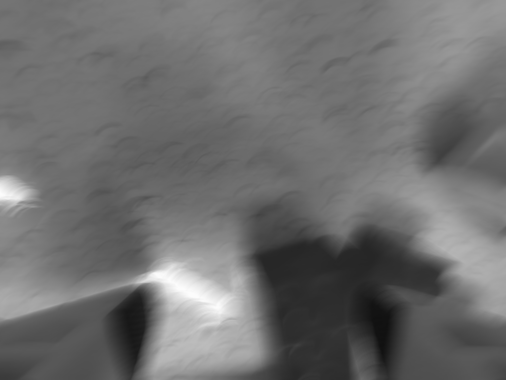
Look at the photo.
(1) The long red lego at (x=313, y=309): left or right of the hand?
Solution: Right
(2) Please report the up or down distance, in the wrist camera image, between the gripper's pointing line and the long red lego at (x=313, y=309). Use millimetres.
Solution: 8 millimeters down
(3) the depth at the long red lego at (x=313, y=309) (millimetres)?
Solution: 100 millimeters
